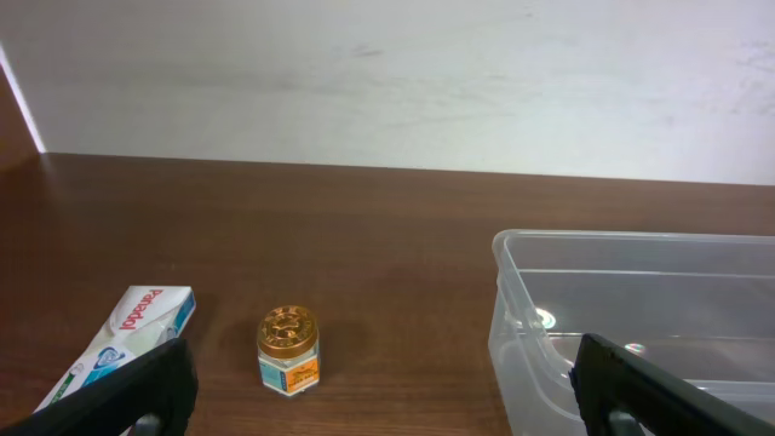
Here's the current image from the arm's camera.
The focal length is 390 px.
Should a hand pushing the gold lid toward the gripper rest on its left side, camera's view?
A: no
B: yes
B: yes

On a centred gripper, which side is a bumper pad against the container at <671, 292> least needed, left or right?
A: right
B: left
B: left

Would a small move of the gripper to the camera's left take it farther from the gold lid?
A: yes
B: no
B: no

